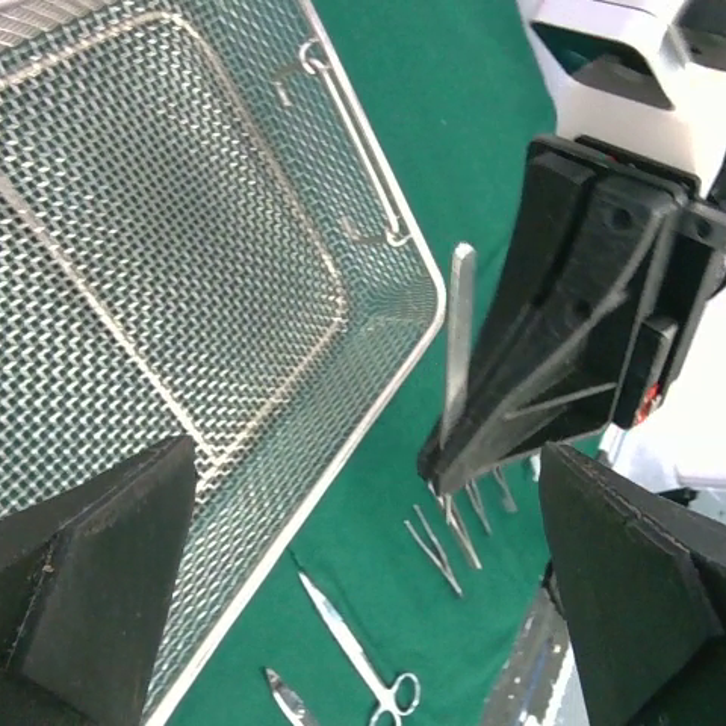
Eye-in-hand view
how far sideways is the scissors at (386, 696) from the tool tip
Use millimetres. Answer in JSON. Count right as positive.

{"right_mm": 11}

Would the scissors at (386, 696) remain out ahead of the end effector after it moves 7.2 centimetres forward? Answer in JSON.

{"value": false}

